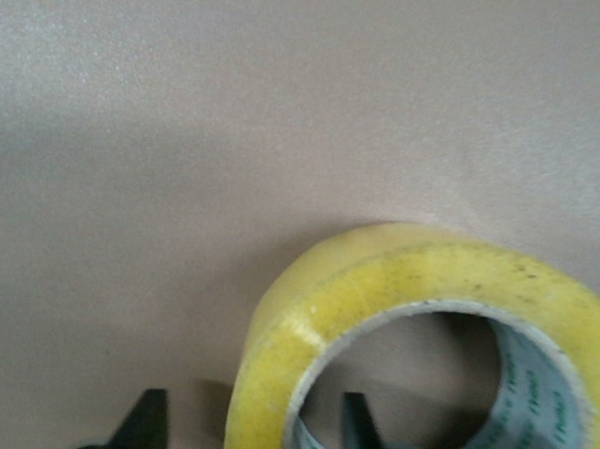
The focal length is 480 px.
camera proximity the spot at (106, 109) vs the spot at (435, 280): The spot at (435, 280).
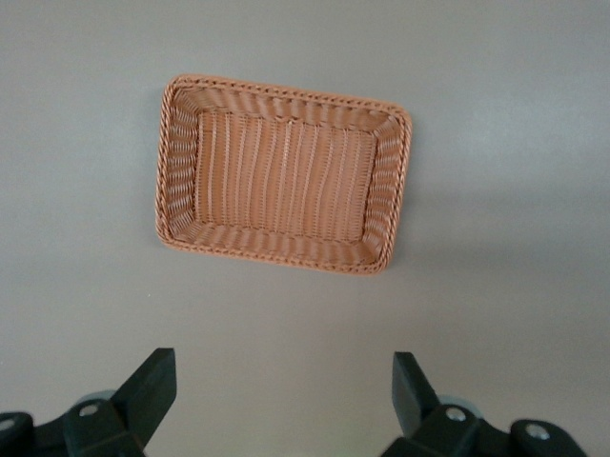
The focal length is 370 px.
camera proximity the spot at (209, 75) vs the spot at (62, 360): The spot at (209, 75).
